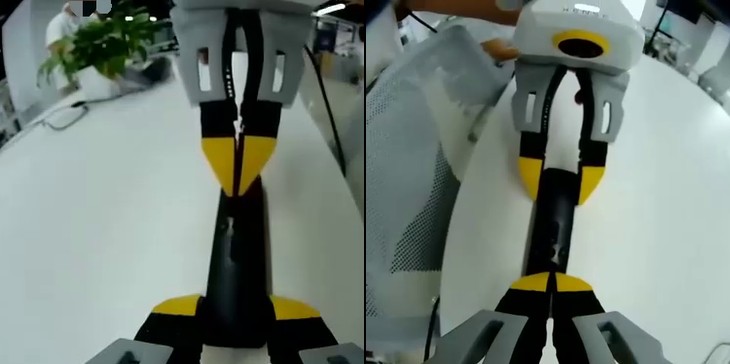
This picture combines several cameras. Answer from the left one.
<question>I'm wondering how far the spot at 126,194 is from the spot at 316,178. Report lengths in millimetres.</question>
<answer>216</answer>
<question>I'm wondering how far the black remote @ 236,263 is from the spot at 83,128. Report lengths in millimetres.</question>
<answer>459</answer>
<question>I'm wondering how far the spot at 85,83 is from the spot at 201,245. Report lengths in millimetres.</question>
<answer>648</answer>
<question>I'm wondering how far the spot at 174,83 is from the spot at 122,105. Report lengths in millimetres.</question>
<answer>181</answer>
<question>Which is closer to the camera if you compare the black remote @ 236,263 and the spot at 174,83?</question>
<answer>black remote @ 236,263</answer>
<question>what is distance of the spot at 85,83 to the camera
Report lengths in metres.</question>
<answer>0.569</answer>
